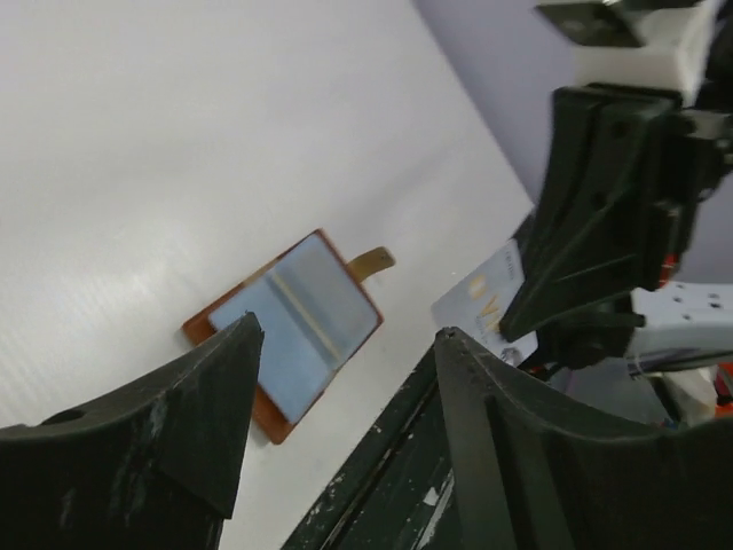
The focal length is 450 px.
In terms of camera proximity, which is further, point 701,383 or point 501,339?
point 701,383

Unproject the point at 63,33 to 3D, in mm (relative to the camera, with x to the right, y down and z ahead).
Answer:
(-208, -168, 302)

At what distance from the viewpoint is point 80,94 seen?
0.296 meters

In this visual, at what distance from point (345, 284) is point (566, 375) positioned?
38.5 cm

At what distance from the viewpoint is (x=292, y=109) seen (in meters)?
0.421

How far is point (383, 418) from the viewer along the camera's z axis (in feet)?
1.262

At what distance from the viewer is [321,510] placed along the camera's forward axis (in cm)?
32.2

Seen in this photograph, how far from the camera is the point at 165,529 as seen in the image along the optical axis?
0.252ft

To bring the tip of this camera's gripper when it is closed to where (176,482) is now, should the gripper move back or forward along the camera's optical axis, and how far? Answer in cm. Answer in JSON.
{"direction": "back", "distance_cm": 6.9}

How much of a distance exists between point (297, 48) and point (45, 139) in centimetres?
26.4

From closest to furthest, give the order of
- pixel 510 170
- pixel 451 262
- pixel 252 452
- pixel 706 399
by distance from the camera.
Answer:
1. pixel 252 452
2. pixel 451 262
3. pixel 510 170
4. pixel 706 399

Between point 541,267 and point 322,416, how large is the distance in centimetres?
20.4

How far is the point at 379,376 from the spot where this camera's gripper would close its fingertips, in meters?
0.253

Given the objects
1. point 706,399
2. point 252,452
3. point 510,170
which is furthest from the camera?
point 706,399

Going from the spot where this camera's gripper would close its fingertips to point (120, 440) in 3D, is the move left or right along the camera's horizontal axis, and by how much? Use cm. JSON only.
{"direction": "left", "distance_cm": 2.8}

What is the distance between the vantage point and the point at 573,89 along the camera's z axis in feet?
0.730

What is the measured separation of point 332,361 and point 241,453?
229mm

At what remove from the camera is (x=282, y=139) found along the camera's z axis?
401 millimetres

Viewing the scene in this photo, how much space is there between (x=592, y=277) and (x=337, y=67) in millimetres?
373

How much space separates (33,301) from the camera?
0.805 ft

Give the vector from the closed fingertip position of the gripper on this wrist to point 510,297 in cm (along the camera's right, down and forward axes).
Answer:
(7.8, -1.0, 7.8)

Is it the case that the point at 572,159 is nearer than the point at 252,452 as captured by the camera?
Yes

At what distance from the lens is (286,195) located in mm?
385

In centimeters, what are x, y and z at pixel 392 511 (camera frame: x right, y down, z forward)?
(1.8, 18.7, 36.1)

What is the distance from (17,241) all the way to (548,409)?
289 millimetres

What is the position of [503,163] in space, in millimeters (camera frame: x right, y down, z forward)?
(204, -178, 680)
